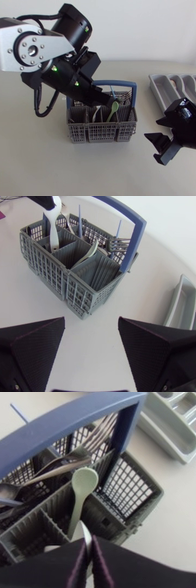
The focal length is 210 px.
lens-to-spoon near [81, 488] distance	20.4 cm
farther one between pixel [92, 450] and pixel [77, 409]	Pixel [92, 450]
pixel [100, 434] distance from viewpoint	20.4 cm
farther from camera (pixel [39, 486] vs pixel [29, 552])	Pixel [29, 552]
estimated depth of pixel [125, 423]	18.8 cm
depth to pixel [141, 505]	24.6 cm
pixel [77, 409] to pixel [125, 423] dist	8.4 cm
